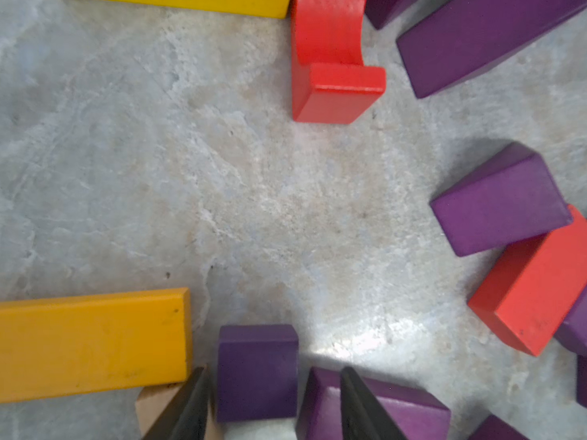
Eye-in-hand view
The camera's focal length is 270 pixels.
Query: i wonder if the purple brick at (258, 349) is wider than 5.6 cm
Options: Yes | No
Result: No
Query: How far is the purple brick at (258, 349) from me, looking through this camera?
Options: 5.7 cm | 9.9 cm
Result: 9.9 cm
